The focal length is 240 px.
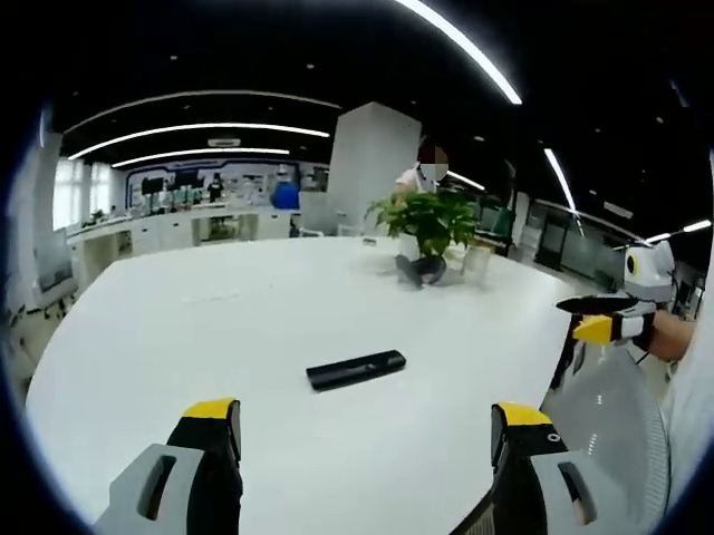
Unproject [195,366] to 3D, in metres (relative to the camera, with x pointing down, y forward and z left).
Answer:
(0.126, 0.280, 0.270)

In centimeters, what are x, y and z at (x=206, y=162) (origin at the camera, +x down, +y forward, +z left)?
(-211.3, 291.3, 276.5)

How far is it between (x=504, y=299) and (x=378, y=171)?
2.120 metres

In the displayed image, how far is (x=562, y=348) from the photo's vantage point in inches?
17.53

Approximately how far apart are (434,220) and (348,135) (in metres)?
2.408

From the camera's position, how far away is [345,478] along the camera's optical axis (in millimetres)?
184

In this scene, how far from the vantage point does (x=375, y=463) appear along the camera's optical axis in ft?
0.677

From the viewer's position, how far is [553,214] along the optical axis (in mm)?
3674

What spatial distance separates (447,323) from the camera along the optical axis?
0.518m

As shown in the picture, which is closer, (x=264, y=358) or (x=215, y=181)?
(x=264, y=358)

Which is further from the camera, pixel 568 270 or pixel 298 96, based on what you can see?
pixel 568 270

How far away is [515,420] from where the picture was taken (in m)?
0.071

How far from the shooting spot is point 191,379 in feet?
0.835

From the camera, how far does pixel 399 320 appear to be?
50.6 centimetres

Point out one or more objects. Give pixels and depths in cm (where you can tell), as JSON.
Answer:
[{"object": "white fan grille", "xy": [613, 428]}, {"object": "person", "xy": [428, 168]}, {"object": "potted green plant", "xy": [430, 217], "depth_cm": 69.8}, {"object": "black remote control", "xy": [355, 368], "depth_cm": 33.2}, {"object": "white table", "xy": [200, 333], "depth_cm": 35.2}]

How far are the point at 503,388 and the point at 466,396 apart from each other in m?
0.080

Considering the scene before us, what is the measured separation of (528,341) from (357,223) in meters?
2.204
